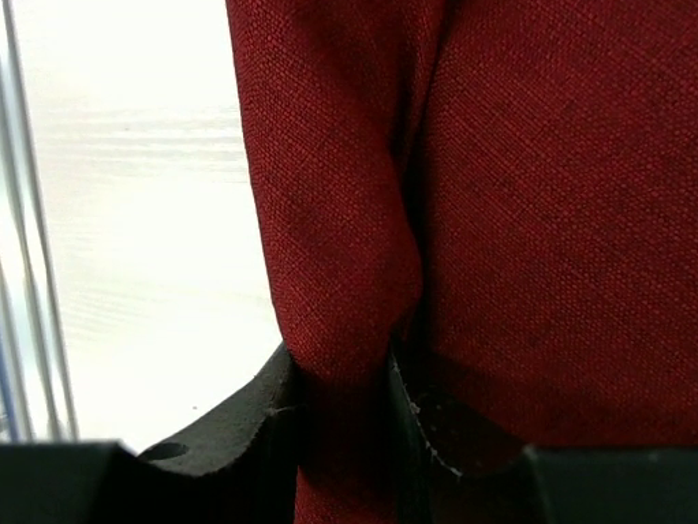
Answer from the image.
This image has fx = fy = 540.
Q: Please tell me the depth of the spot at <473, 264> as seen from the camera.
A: About 13.1 centimeters from the camera.
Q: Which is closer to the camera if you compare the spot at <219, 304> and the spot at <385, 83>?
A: The spot at <385, 83> is in front.
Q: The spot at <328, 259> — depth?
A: Roughly 12.3 centimeters.
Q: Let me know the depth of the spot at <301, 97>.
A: The depth is 12.0 centimeters.
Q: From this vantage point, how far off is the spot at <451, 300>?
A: Looks like 13.5 centimeters.
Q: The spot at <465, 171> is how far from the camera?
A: The spot at <465, 171> sits about 12.8 centimeters away.
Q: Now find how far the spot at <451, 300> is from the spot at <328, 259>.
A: roughly 3.5 centimeters
